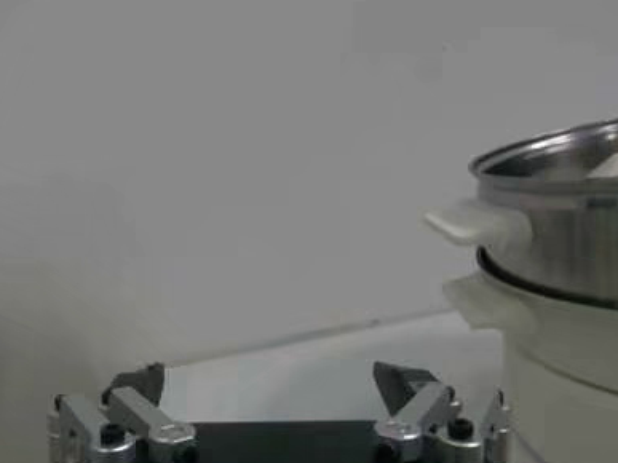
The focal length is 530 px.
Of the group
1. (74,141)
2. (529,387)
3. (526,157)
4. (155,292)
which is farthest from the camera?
(155,292)

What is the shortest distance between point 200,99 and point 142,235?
0.612 feet

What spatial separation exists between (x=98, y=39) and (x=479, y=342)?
569 millimetres

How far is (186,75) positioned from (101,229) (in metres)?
0.222

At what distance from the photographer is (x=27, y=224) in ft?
2.107

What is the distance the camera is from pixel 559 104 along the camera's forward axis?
2.212 feet

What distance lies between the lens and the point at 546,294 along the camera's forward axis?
336mm

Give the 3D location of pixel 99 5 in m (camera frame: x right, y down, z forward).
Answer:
(-0.248, -0.268, 0.601)

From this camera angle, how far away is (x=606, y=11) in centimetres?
65.6

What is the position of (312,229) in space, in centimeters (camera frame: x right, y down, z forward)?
(0.1, -0.3, 67.9)

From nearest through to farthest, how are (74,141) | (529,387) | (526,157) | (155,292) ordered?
(529,387)
(526,157)
(74,141)
(155,292)

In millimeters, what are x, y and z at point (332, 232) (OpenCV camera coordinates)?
(28, 1, 682)

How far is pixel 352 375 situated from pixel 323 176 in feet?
0.800

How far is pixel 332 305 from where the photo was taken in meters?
0.702

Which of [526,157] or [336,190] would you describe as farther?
[336,190]

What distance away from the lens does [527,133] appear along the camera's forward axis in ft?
2.227

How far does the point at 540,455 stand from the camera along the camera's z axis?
15.67 inches

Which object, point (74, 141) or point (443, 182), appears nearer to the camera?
point (74, 141)

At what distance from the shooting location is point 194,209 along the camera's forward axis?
660 mm

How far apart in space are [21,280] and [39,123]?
208mm

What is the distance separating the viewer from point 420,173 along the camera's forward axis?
0.677m

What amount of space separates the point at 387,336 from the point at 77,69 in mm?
505
